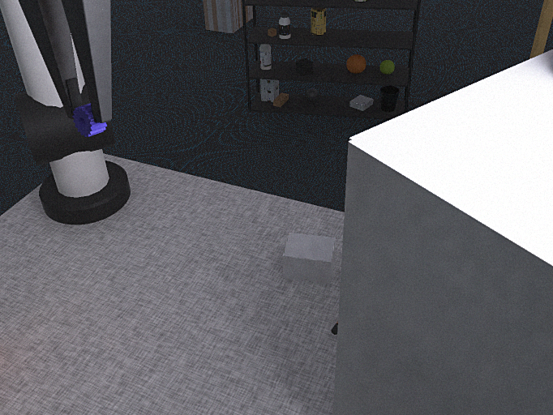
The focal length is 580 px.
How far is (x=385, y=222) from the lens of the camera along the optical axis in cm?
37.5

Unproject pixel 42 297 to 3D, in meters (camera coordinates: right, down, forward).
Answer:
(-0.317, 0.122, 0.781)

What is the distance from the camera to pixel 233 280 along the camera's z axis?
79.7 cm

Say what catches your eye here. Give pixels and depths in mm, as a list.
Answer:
- gear (87, 121): 395 mm

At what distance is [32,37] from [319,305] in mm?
518

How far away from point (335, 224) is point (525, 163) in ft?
1.784

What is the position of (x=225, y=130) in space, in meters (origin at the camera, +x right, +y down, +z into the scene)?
(-0.220, -0.332, 2.523)

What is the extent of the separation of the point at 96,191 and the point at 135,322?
0.261 metres

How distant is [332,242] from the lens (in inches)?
31.18

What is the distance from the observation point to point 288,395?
0.654 meters

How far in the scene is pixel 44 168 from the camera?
91.78 inches

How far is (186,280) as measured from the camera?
0.801 metres

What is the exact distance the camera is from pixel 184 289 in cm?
78.6

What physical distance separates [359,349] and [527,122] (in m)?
0.211

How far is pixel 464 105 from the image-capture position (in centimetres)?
40.7
